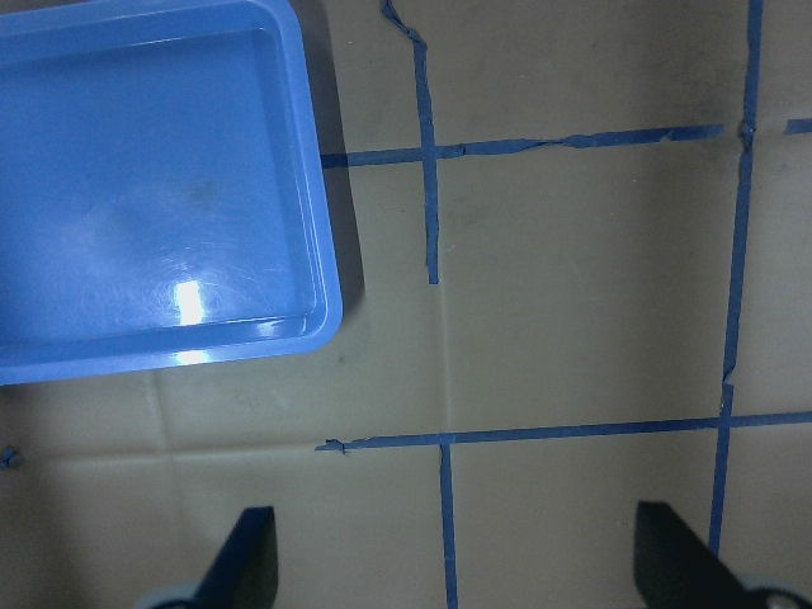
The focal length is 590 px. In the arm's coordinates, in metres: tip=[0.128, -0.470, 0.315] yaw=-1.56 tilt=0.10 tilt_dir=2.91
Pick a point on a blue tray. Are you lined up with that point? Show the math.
Blue tray: at (168, 240)
Where the gripper would land: (433, 294)
Gap right in the picture ≈ -0.209 m
Gap up in the picture ≈ 0.048 m
Picture right, in the arm's axes = (cos(yaw), sin(yaw)) = (cos(-1.56), sin(-1.56)) = (0.011, -1.000)
Picture up, in the arm's axes = (-sin(yaw), cos(yaw)) = (1.000, 0.011)
Move = gap right × picture right + gap up × picture up = -0.209 × (0.011, -1.000) + 0.048 × (1.000, 0.011) = (0.046, 0.210) m
Goal = tip + move = (0.128, -0.470) + (0.046, 0.210) = (0.174, -0.260) m
Length of the move = √(0.046² + 0.210²) = 0.215 m
Lined up (within 0.02 m)? 0.215 ≥ 0.02, so no
